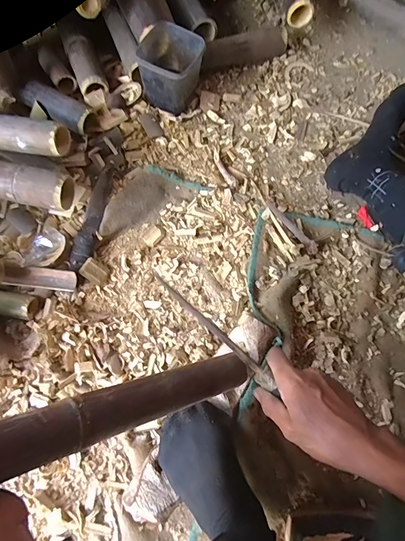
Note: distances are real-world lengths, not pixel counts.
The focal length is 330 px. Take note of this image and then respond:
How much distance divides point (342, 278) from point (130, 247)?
40.7cm

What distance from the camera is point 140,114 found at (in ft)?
2.359

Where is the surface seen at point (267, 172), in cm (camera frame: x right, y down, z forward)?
(13.8, -20.6, 69.9)

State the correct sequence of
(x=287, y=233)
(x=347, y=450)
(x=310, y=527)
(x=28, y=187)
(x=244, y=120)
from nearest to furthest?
(x=347, y=450), (x=310, y=527), (x=28, y=187), (x=287, y=233), (x=244, y=120)

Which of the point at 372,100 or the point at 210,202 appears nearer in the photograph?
the point at 210,202

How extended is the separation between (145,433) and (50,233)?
39.1cm

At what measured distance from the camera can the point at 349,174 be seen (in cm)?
63.4

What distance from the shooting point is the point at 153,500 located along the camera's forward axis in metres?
0.464

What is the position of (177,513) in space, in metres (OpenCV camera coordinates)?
(-0.038, 0.372, 0.509)

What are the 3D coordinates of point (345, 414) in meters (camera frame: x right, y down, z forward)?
(0.148, 0.149, 0.342)

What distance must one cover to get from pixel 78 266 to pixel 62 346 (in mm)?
142

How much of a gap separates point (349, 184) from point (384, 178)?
69 millimetres

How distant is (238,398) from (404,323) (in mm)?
334

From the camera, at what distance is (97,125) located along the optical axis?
0.694 metres

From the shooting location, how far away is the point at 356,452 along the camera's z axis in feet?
1.051

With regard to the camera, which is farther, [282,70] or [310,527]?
[282,70]

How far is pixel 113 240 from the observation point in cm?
64.1

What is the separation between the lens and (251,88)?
0.764m

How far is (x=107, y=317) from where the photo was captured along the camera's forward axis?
1.943 feet

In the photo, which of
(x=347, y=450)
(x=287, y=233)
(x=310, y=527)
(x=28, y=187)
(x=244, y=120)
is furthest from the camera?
(x=244, y=120)

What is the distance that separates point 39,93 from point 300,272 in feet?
2.094

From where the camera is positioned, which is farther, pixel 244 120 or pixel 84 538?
pixel 244 120

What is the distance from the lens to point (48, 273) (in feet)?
1.911
